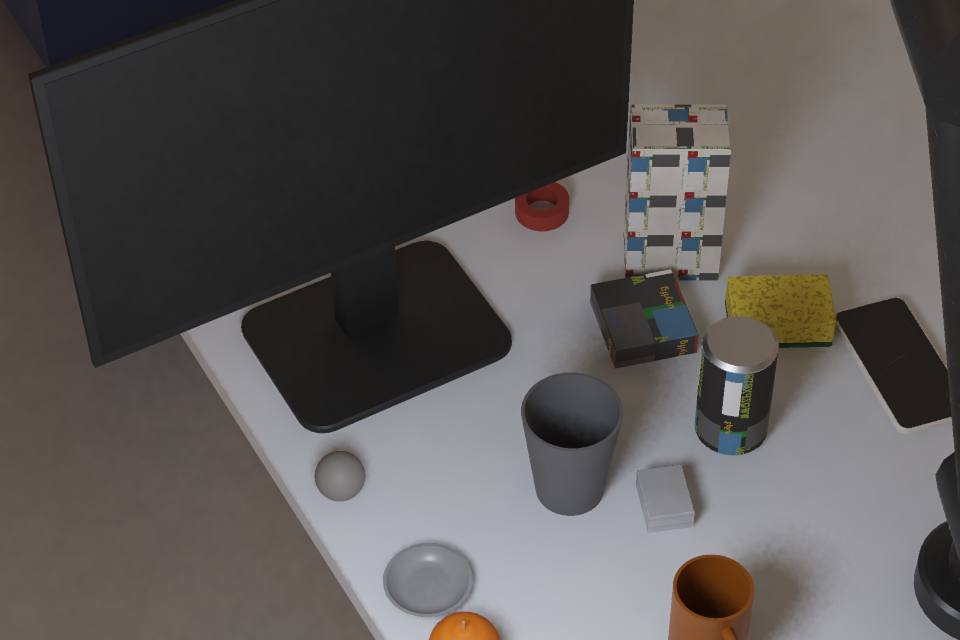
How far from the camera would you say the sponge at <786, 306> is, in meters? Roughly is fine. Return JSON.
Answer: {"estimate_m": 2.0}
Estimate the distance that separates pixel <113, 229> and pixel <323, 171>. (Unit: meters) Roughly is fine. Return JSON.
Answer: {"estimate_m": 0.2}
What is the distance between the camera and pixel <610, 460>, in meters? Roughly is fine. Return JSON.
Answer: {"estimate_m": 1.9}
Give me the depth of the ball at <339, 476>. (Unit: meters) Roughly is fine. Return JSON.
Answer: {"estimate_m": 1.9}
For this image, determine the depth of the box at <676, 190>. (Unit: meters) Roughly is fine. Return JSON.
Answer: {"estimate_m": 2.0}
quick q: pixel <303, 540> farther from cam than the bowl at <427, 580>? Return JSON.
Answer: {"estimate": true}
Depth of pixel <113, 229> from the viewer, in meters? Roughly is fine. Return JSON.
Answer: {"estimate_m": 1.8}
